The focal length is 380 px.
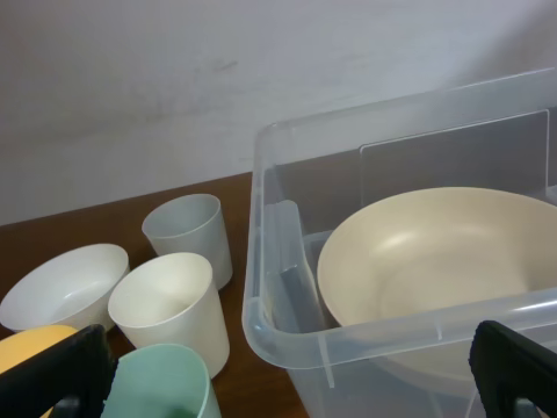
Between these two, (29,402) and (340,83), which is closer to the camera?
(29,402)

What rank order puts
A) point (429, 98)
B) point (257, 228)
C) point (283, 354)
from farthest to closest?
point (429, 98) > point (257, 228) > point (283, 354)

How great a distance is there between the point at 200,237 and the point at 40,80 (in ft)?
1.37

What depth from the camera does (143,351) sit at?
226mm

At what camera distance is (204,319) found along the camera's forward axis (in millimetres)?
268

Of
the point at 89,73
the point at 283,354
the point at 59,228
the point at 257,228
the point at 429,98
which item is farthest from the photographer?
the point at 59,228

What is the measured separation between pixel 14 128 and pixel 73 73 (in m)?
0.14

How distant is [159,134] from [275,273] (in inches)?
17.63

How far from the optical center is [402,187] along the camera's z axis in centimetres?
38.8

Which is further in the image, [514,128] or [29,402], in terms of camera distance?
[514,128]

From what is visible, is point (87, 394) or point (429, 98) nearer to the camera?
point (87, 394)

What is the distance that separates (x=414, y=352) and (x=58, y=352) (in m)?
0.14

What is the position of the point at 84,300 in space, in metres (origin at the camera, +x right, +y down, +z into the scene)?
(-0.216, 0.101, 0.427)

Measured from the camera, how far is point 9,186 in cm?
65.2

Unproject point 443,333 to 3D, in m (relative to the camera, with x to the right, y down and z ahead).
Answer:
(0.066, 0.050, 0.146)

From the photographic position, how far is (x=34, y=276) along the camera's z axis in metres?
0.41

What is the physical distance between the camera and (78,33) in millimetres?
534

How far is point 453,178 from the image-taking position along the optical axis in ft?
1.26

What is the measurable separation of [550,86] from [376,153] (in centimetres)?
17.3

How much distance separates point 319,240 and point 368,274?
0.321 feet

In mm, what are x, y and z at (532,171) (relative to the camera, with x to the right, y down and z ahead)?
(268, -40, 383)

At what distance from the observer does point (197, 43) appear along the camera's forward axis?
1.763 feet

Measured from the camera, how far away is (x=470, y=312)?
0.15m
